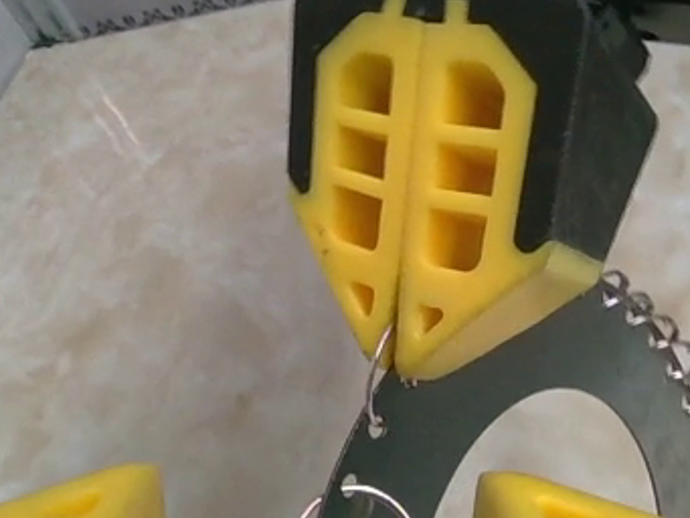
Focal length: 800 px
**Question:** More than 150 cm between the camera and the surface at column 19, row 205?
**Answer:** no

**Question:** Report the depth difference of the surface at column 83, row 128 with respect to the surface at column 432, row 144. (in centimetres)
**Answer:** roughly 51.6 cm

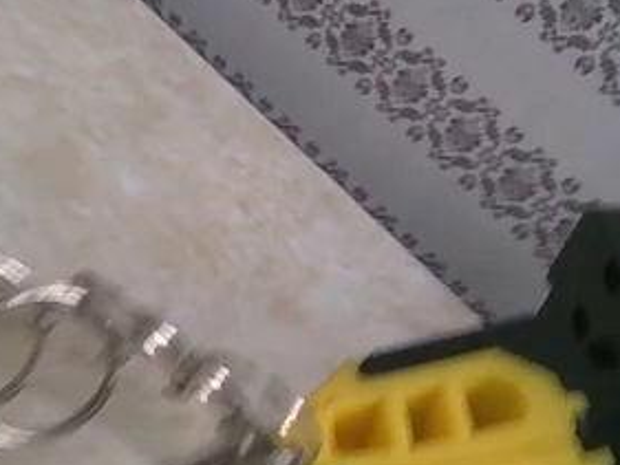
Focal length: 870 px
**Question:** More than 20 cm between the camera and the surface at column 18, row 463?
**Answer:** yes

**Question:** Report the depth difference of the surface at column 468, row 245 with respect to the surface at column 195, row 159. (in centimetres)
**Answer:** roughly 14.6 cm

